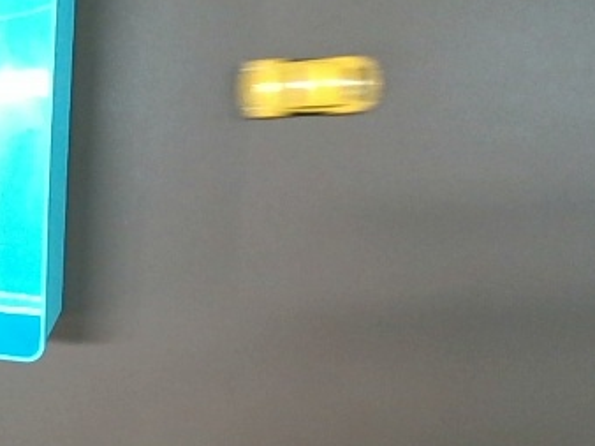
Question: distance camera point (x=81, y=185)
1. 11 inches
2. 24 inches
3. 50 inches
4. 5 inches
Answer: 2

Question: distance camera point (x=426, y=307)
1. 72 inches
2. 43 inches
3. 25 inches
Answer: 3

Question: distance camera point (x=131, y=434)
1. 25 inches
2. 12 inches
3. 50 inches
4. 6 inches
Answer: 1

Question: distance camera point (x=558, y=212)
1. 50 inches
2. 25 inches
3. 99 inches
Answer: 2

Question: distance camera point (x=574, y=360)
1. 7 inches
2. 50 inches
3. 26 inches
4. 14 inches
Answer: 3

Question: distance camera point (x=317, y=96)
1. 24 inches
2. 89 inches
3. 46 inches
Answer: 1

